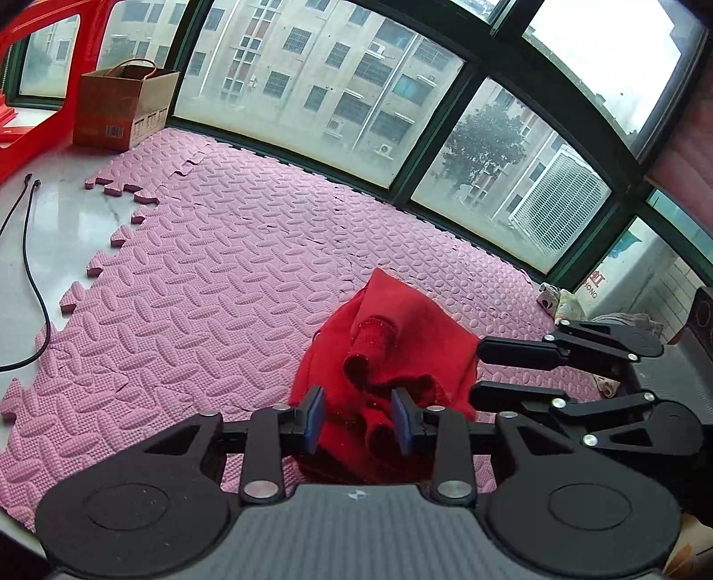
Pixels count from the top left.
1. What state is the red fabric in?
Crumpled in a heap
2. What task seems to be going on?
Handling or folding a cloth
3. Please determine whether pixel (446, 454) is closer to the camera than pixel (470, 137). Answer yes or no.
Yes.
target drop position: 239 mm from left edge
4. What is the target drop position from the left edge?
239 mm
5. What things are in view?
Red cloth, foam mat, cardboard box, black cable, windows, grippers
